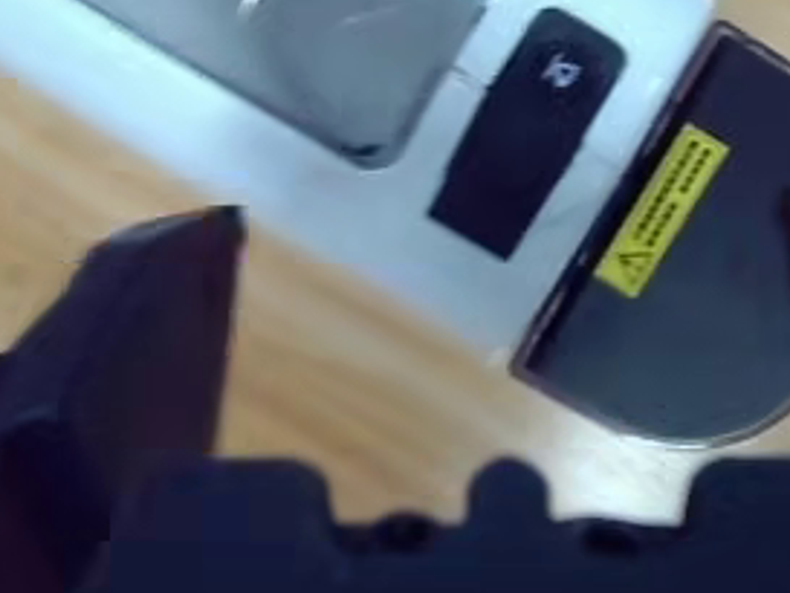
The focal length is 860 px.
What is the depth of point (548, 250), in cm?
16.9
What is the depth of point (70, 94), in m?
0.192
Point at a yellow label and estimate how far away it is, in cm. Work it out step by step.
Pixel: (661, 215)
Edge pixels: (614, 287), (708, 135)
Size in pixels = sqrt((708 - 614)**2 + (287 - 135)**2) = 179 px
Actual size ~ 4.5 cm
Distance = focal length * actual size / size in pixels = 860 * 4.5 / 179 = 21.6 cm
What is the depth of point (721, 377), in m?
0.219
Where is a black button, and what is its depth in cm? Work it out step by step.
Pixel: (525, 131)
Edge pixels: (465, 235), (587, 28)
Size in pixels = sqrt((587 - 465)**2 + (235 - 28)**2) = 240 px
Actual size ~ 4.7 cm
Distance = focal length * actual size / size in pixels = 860 * 4.7 / 240 = 16.8 cm
